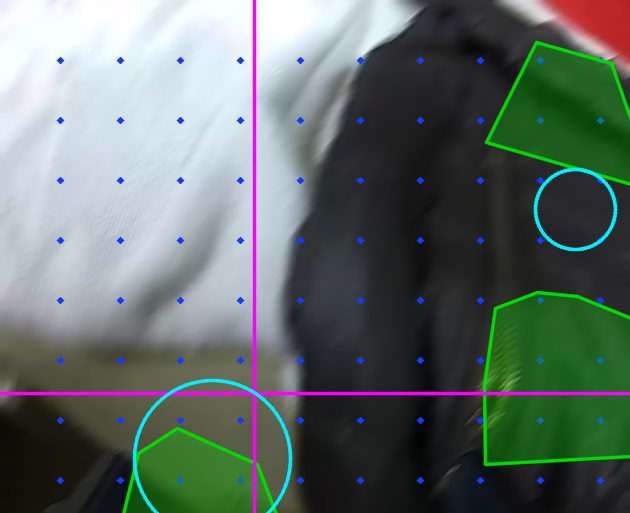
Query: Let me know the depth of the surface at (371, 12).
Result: Maybe 307mm.
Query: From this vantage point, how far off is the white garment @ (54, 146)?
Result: About 171mm from the camera.
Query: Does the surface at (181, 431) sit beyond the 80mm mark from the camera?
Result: Yes.
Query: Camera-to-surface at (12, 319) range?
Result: Somewhere near 146mm.
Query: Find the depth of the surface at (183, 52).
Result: 216mm from the camera.
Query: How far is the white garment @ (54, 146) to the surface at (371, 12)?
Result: I get 244mm.
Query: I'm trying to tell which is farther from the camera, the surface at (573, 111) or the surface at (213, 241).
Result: The surface at (573, 111), by depth.
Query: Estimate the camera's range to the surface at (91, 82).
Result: Approximately 193mm.
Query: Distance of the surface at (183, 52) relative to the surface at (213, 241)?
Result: About 125mm.
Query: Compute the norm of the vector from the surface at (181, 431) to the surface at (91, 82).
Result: I get 166mm.
